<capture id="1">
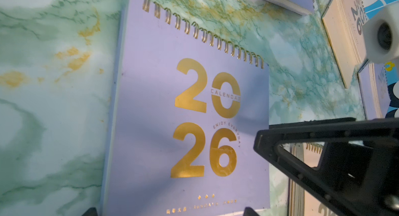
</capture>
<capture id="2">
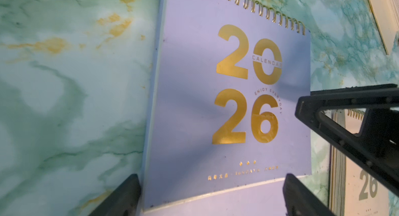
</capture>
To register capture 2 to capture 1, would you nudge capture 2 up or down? Down
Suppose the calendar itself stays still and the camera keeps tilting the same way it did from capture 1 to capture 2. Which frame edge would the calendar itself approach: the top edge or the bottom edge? The top edge
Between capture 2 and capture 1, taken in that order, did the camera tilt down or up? Up
